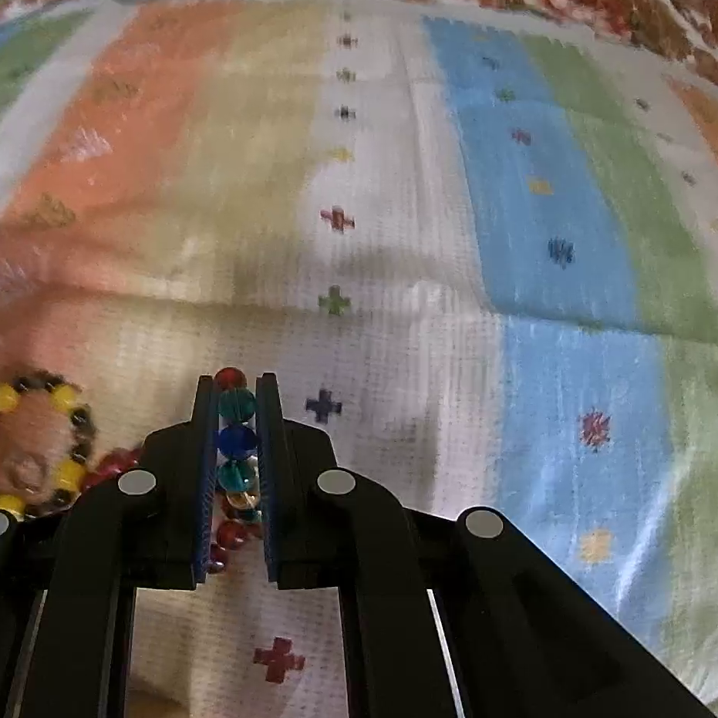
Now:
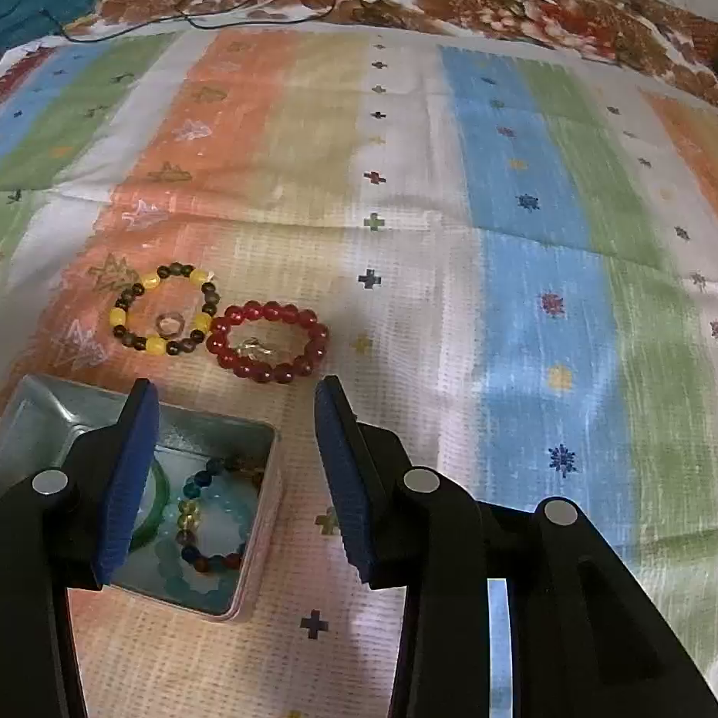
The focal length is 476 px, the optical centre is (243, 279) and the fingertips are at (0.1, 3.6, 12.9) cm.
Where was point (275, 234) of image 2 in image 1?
[178, 323]
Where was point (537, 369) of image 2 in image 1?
[567, 540]
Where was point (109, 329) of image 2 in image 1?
out of view
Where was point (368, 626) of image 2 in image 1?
out of view
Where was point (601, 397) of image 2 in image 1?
[642, 559]
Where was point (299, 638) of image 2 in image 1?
out of view
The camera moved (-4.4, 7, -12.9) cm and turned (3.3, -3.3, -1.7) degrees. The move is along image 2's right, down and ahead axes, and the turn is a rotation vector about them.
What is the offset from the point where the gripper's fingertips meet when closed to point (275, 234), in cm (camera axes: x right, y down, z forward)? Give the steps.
Match in image 1: (178, 323)
Lens distortion: small
Corrected for the turn = (178, 323) rotated by (-3.3, 3.3, 1.7) degrees = (204, 349)
Disparity in y = 349 - 234 = 115 px
Pixels from centre = 349 - 279 = 70 px
Depth = (focal length × move down - pixels from centre × move ahead) / disparity = (476 × 7 - 70 × (-12.9)) / 115 = (3332 - (-903)) / 115 = 4235 / 115 = 36.8 cm
Right of the camera = (x - centre x) × depth / focal length = (275 - 243) × 36.8 / 476 = 2.5 cm
Down from the camera = (y - centre y) × depth / focal length = (234 - 279) × 36.8 / 476 = -3.5 cm
Offset = (right, down, depth) - fingertips = (2.5, -3.5, 36.8) - (0.1, 3.6, 12.9) = (2.4, -7.1, 23.9) cm
Between the fingers? no
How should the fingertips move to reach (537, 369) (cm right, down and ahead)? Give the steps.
Match in image 1: (567, 540)
Lens distortion: too large to triangulate
Depth by eye ≈ 26.5 cm
Right of the camera ≈ 19.3 cm
Down from the camera ≈ 5.9 cm
Offset = (right, down, depth) - fingertips = (19.3, 5.9, 26.5) - (0.1, 3.6, 12.9) = (19.2, 2.3, 13.6) cm
Between the fingers? no
